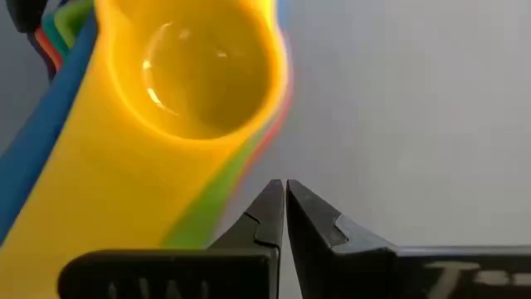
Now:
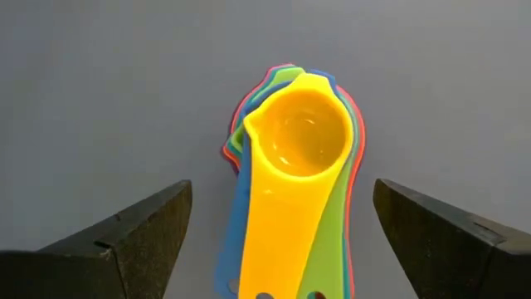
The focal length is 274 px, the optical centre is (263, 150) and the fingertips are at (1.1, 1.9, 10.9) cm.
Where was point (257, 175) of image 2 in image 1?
[89, 102]
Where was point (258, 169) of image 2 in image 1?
[95, 91]
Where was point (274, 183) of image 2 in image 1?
[118, 126]
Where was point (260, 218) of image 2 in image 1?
[68, 179]
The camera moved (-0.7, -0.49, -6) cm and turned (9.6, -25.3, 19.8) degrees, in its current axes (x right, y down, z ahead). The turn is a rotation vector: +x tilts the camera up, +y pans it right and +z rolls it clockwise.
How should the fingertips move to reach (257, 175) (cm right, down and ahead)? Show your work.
Same point in image 1: (89, 102)
Lens distortion: small
With the camera's turn undone = (89, 102) rotated by (-9.6, 25.3, -19.8) degrees = (230, 185)
Parallax in x = 230 - 257 = -27 px
Pixels from centre = 230 - 263 = -33 px
Depth = (focal length · move right - pixels from centre · move ahead) / parallax = (274 · (-0.7) - (-33) · (-6)) / (-27) = (-191.8 - 198) / (-27) = -389.8 / (-27) = 14.4 cm
Right of the camera = (x - centre x) · depth / focal length = (257 - 263) · 14.4 / 274 = -0.3 cm
Down from the camera = (y - centre y) · depth / focal length = (175 - 150) · 14.4 / 274 = 1.3 cm
From the fingertips = (right, down, depth) - fingertips = (-0.3, 1.3, 14.4) - (1.1, 1.9, 10.9) = (-1.4, -0.6, 3.5) cm
Between the fingers? no
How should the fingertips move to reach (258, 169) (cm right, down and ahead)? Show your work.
Same point in image 1: (95, 91)
Lens distortion: small
With the camera's turn undone = (95, 91) rotated by (-9.6, 25.3, -19.8) degrees = (231, 175)
Parallax in x = 231 - 258 = -27 px
Pixels from centre = 231 - 263 = -32 px
Depth = (focal length · move right - pixels from centre · move ahead) / parallax = (274 · (-0.7) - (-32) · (-6)) / (-27) = (-191.8 - 192) / (-27) = -383.8 / (-27) = 14.2 cm
Right of the camera = (x - centre x) · depth / focal length = (258 - 263) · 14.2 / 274 = -0.3 cm
Down from the camera = (y - centre y) · depth / focal length = (169 - 150) · 14.2 / 274 = 1.0 cm
From the fingertips = (right, down, depth) - fingertips = (-0.3, 1.0, 14.2) - (1.1, 1.9, 10.9) = (-1.4, -0.9, 3.3) cm
Between the fingers? no
